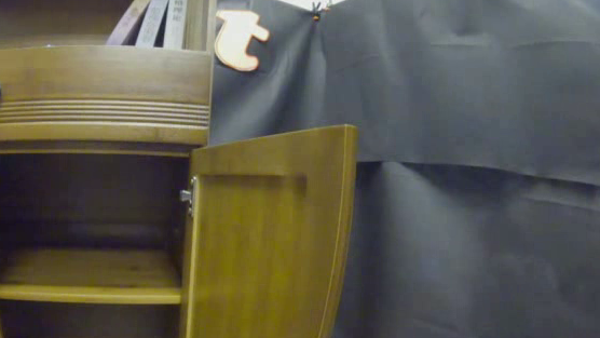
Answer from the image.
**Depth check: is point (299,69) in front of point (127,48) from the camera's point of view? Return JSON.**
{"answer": false}

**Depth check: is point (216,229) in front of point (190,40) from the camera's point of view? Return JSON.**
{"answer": true}

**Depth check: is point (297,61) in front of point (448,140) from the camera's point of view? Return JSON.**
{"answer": false}

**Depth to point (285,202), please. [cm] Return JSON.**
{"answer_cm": 24.4}

